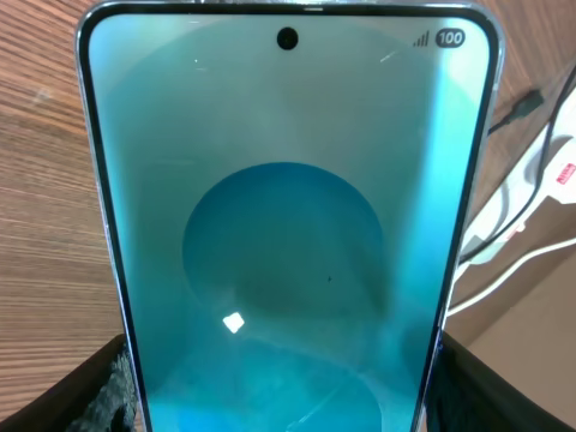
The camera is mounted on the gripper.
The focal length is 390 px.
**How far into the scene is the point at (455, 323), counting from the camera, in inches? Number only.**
24.0

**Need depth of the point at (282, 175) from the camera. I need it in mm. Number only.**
72

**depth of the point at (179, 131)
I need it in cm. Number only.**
6.9

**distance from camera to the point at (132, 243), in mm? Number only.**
76

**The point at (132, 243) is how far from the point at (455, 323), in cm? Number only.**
63.1

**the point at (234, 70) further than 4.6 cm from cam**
Yes.

